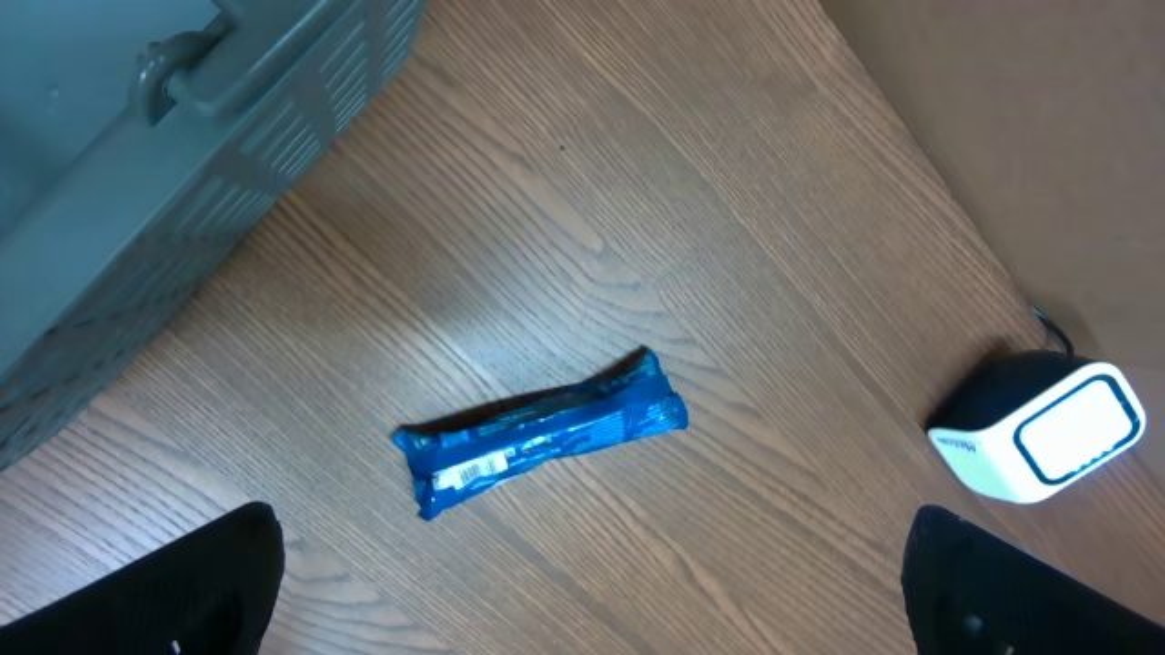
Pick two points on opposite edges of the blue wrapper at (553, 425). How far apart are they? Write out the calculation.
Actual span ≈ 18.3 cm
Edge pixels: (411, 475), (669, 385)
Apparent span = sqrt((669 - 411)^2 + (475 - 385)^2) = 273 px
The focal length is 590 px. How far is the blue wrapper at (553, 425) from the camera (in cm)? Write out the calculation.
Distance from the camera = focal length * actual span / apparent span = 590 * 18.3 / 273 = 39.5 cm
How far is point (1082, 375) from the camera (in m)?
0.447
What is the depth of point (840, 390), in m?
0.490
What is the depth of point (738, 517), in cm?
47.5
